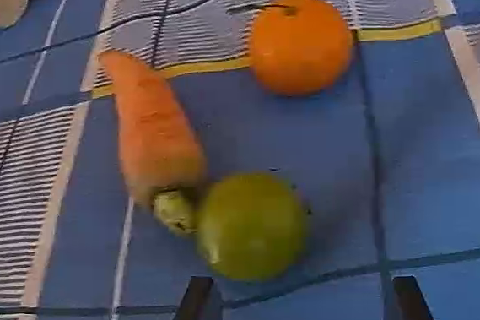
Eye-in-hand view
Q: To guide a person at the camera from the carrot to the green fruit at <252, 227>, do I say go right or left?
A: right
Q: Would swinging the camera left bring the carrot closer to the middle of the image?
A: yes
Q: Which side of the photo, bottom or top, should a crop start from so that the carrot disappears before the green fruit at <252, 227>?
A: top
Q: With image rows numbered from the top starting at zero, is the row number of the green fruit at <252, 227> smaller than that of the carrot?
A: no
